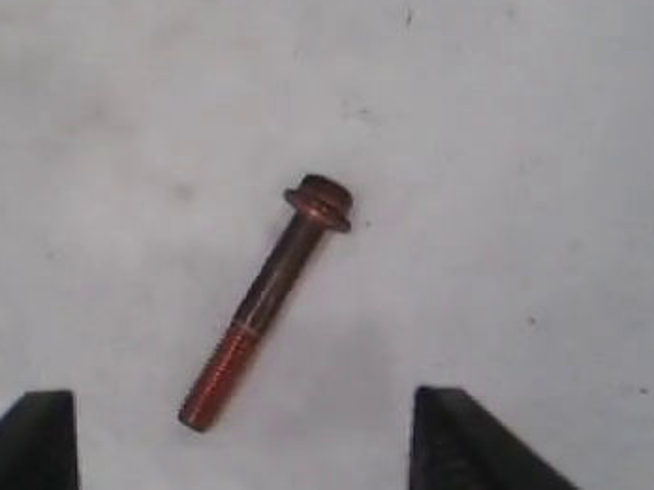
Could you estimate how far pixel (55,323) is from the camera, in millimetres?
232
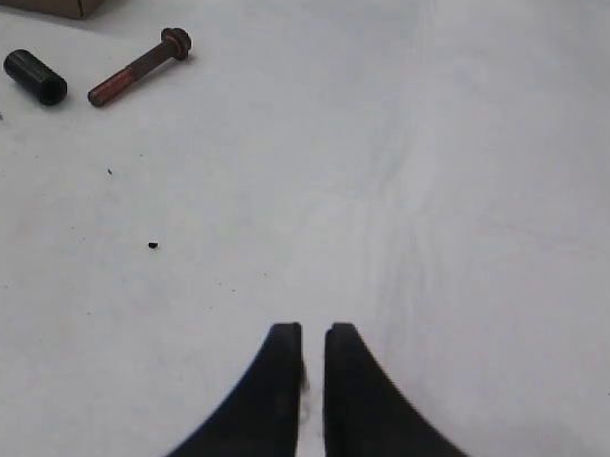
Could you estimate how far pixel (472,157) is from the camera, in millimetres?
325
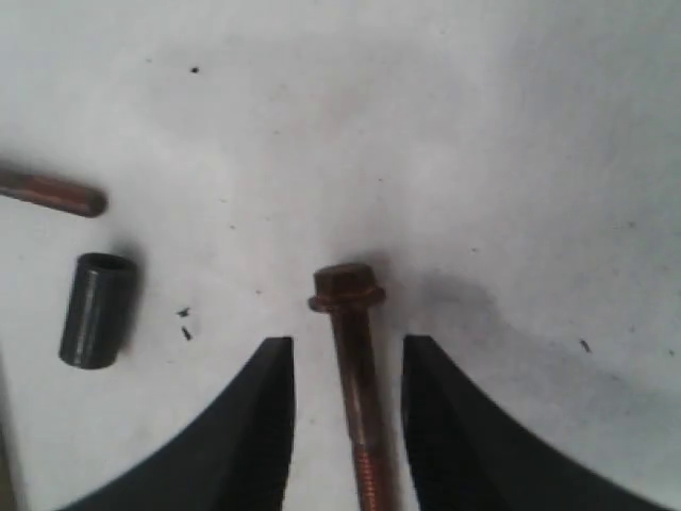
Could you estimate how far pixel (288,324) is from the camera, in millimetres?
152
